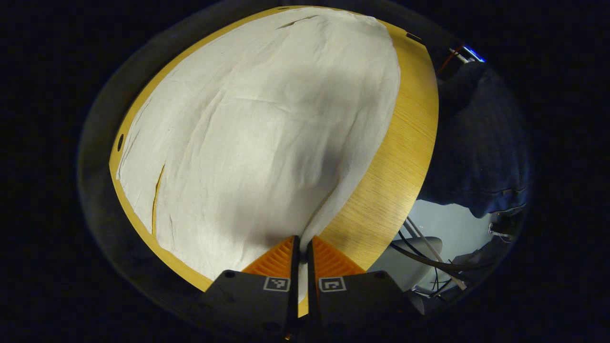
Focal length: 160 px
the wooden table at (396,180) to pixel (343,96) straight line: 0.106 m
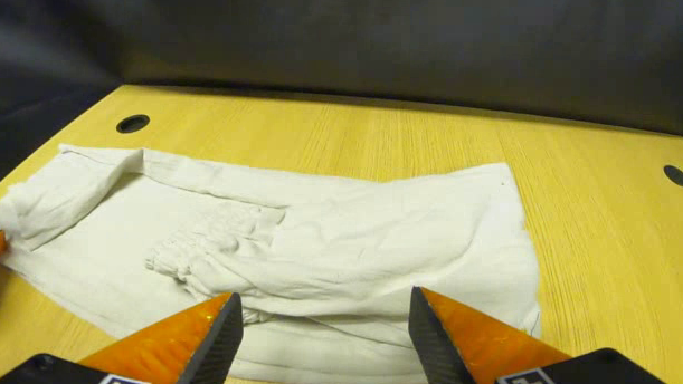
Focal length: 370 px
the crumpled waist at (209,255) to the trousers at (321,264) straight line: 0.078 m
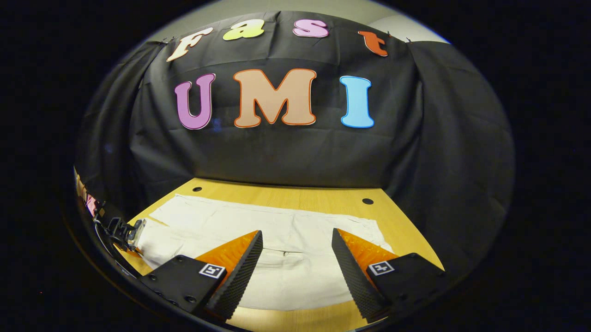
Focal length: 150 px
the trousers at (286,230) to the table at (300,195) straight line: 0.250 m
